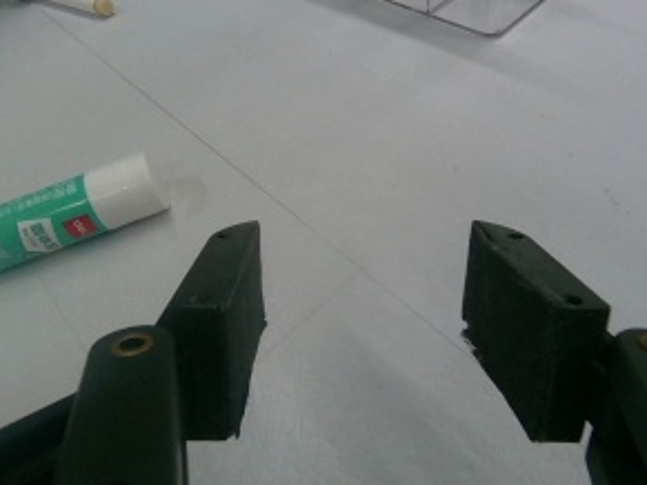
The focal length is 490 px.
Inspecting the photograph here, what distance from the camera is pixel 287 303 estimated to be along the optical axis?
174 mm

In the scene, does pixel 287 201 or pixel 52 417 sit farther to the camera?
pixel 287 201

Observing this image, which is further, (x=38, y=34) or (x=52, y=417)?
(x=38, y=34)

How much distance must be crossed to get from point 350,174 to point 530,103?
8.8 centimetres

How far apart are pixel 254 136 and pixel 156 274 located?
81 mm

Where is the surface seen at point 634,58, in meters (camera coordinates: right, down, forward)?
(0.145, -0.086, 0.222)

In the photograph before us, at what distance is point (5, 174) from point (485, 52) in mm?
249

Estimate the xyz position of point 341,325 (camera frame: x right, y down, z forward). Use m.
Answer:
(0.006, 0.028, 0.165)

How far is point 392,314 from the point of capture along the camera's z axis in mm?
165

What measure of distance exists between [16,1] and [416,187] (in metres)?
0.351

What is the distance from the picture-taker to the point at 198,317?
0.072m

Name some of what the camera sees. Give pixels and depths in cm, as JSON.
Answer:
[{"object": "glue stick", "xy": [34, 232], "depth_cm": 18.5}]

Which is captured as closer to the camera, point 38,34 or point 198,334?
point 198,334

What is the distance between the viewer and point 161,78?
0.270 metres

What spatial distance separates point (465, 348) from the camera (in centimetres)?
15.5

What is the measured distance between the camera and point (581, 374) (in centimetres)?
7.2

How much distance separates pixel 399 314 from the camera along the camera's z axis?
16.5 cm

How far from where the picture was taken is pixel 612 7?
0.812 ft
